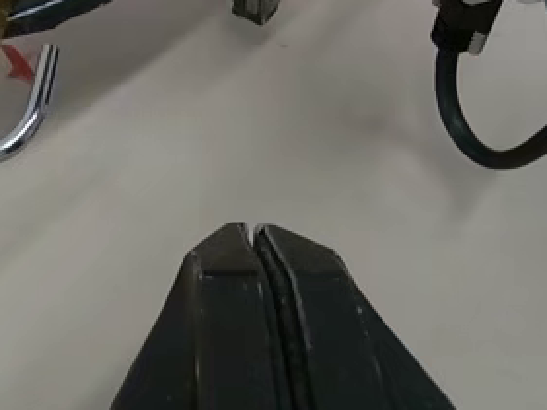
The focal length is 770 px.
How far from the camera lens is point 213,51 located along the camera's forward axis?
8.76 inches

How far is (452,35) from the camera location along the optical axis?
0.633ft

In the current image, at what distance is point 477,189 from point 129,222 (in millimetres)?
98

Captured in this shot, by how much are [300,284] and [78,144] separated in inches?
4.93

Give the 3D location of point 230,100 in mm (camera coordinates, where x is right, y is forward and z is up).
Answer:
(-12, 215, 29)

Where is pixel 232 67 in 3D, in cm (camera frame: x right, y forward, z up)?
(-1.2, 22.2, 4.0)

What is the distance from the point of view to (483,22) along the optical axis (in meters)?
0.19

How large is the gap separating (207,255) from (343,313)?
1.7 cm

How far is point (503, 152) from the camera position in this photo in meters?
0.21

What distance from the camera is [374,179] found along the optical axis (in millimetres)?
214

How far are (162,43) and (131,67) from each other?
0.01 m

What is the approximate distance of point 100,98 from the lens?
200 millimetres

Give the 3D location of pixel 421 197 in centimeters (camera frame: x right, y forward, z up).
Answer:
(3.9, 21.4, 0.2)

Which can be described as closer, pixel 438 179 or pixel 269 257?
pixel 269 257

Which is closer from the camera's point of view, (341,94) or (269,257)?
(269,257)

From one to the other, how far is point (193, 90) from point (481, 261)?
0.09 meters

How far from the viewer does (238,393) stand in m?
0.07

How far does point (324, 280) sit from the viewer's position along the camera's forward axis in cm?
8.0

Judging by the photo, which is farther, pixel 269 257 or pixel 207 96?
pixel 207 96

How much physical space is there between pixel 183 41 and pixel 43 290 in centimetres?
8.9

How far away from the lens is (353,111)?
22.5cm
